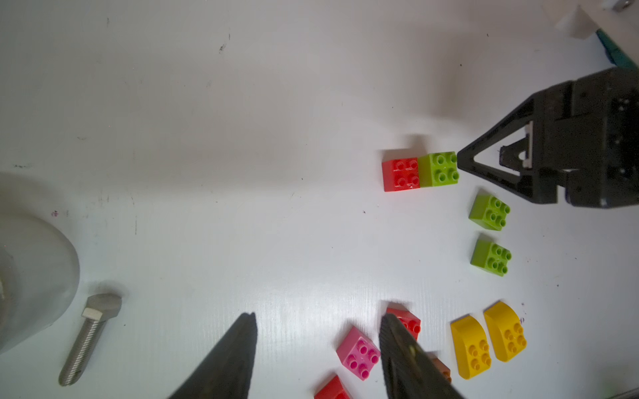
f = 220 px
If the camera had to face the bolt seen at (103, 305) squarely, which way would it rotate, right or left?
left
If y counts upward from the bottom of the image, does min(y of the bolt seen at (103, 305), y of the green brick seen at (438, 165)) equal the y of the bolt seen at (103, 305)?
yes
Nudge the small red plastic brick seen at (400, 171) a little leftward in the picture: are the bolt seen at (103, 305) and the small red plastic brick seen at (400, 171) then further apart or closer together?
closer together
